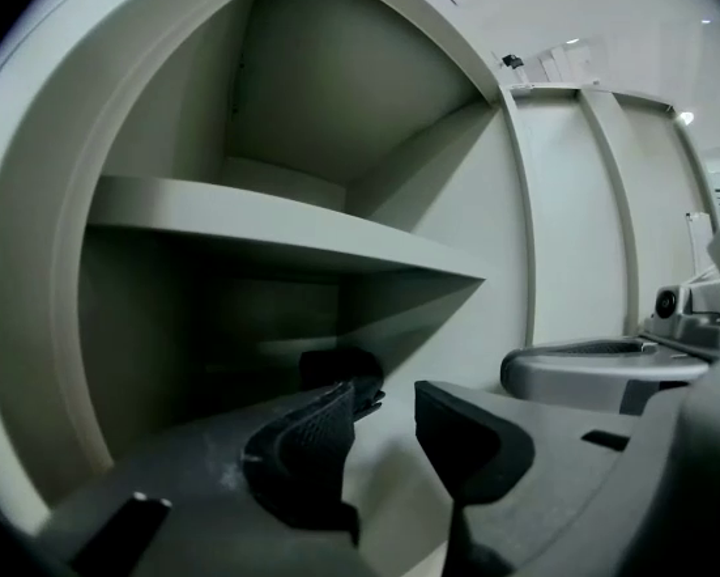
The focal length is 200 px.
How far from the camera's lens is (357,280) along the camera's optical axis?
0.417m

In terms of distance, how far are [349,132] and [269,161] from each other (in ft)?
0.645

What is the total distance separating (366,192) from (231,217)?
389mm

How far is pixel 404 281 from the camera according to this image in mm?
296

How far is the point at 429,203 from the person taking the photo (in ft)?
0.846

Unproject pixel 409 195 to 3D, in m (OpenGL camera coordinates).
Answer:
(0.078, 0.150, -0.293)

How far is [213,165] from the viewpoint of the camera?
25.7 centimetres

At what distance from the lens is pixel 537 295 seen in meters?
0.136

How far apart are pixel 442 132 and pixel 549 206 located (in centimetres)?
19.5

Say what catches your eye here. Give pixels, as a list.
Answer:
- umbrella (341, 368)

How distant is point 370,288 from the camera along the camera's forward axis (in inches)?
14.75

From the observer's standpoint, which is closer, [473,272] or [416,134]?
[473,272]

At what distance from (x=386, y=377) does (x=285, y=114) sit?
46.4 cm

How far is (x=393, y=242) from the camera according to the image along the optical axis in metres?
0.113

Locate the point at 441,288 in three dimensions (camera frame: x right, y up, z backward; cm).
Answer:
(10.3, 0.0, -23.7)

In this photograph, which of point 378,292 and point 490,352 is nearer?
point 490,352

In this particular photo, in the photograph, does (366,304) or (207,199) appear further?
(366,304)

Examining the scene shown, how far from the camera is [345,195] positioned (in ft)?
1.599
